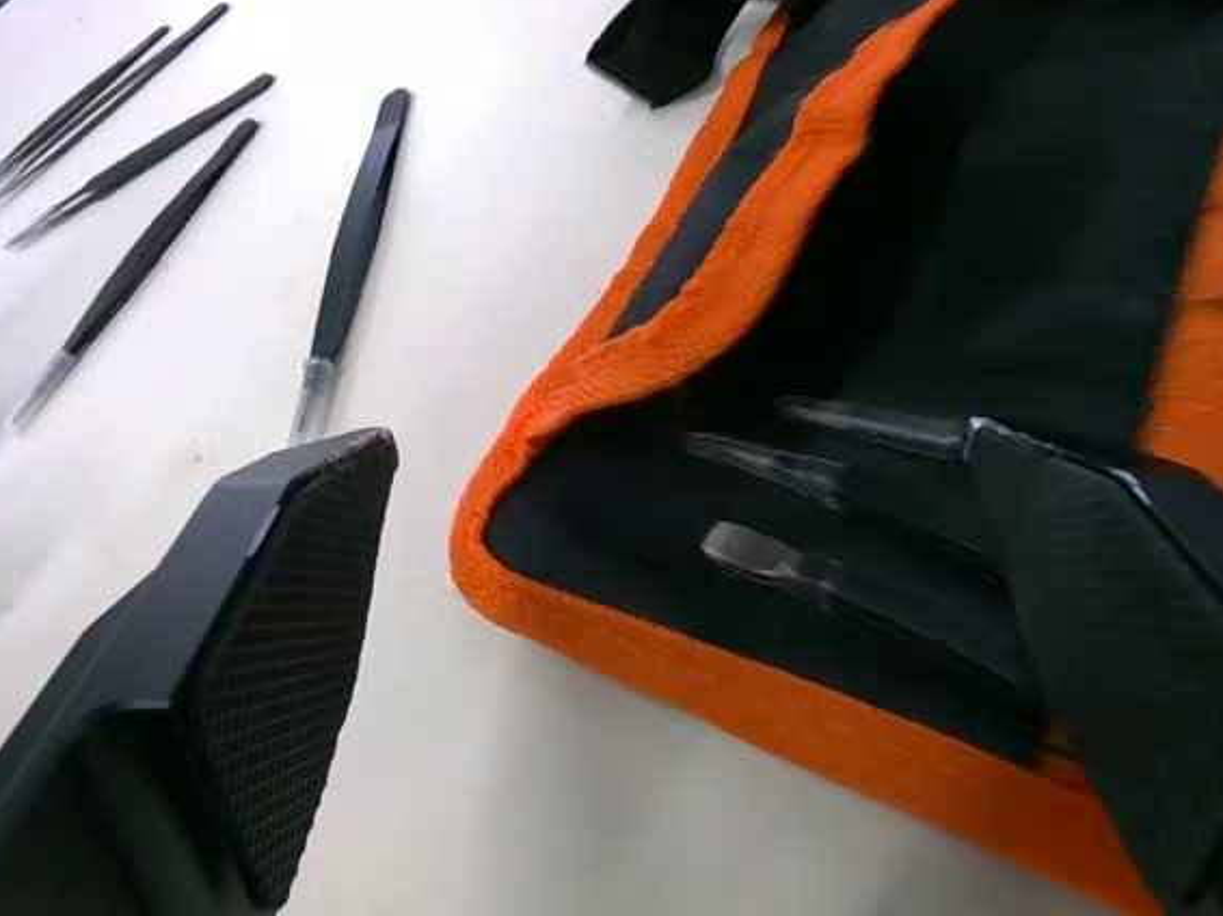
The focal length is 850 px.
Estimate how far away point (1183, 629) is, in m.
0.064
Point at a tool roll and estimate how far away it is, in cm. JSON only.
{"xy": [895, 474], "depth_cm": 10.9}
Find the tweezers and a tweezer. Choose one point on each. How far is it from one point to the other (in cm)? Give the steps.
Tweezers: pixel (122, 93), depth: about 34.1 cm
Tweezer: pixel (152, 245), depth: about 25.2 cm
Gap across the image: about 9.8 cm
Depth gap = 34.1 - 25.2 = 8.9 cm
Distance = sqrt(gap across the image^2 + depth gap^2) = sqrt(9.8^2 + 8.9^2) = 13.2 cm
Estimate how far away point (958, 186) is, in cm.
13.5
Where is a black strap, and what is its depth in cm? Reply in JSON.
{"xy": [655, 50], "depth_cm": 19.2}
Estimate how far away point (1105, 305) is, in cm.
11.2
